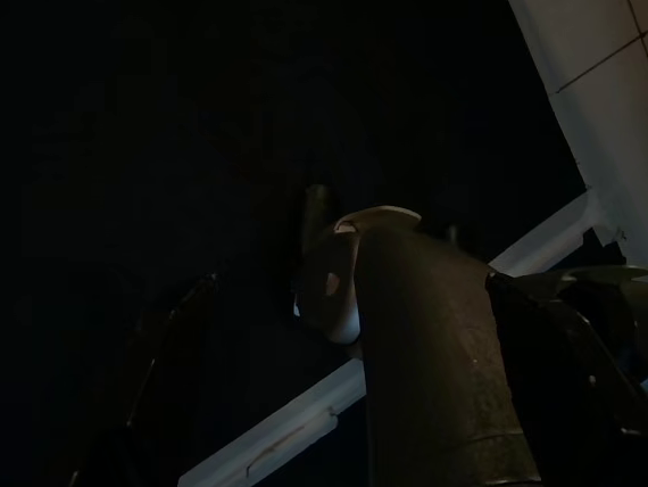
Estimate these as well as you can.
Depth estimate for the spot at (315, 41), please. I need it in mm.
about 631 millimeters
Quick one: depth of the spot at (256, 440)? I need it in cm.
about 68.3 centimeters
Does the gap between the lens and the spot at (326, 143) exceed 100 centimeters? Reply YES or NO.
NO
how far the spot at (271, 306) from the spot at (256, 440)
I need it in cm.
about 20.3 centimeters
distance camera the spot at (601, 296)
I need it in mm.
about 348 millimeters
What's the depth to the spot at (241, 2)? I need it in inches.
about 23.8 inches
